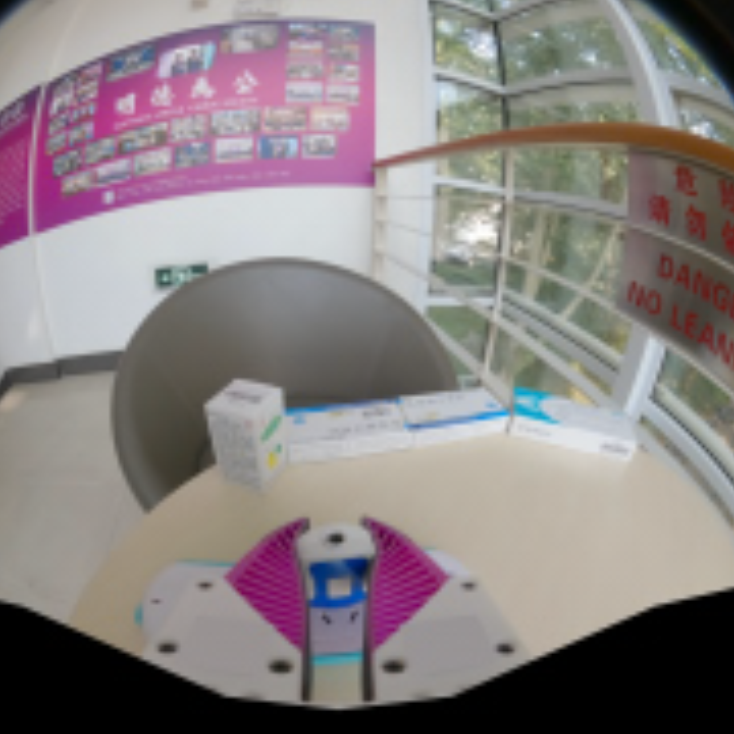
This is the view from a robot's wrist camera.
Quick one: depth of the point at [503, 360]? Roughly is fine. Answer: 8 feet
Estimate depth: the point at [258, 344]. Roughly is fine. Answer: 3 feet
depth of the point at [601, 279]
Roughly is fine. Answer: 5 feet
